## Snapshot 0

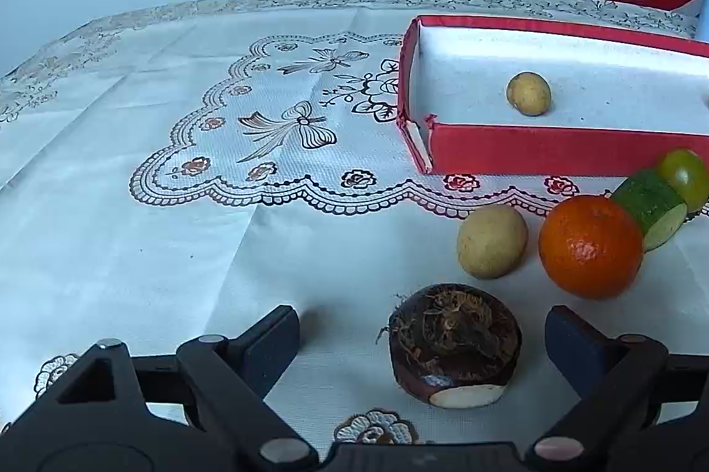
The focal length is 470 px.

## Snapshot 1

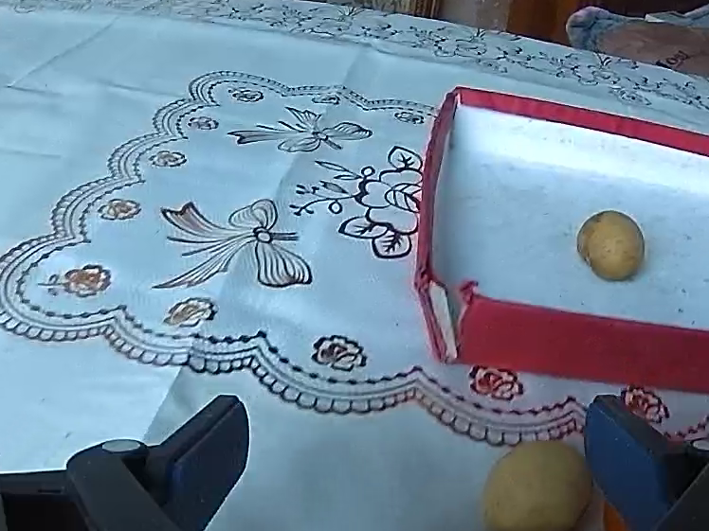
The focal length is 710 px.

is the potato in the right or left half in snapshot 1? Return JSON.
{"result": "right"}

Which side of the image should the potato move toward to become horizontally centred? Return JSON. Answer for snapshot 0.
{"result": "left"}

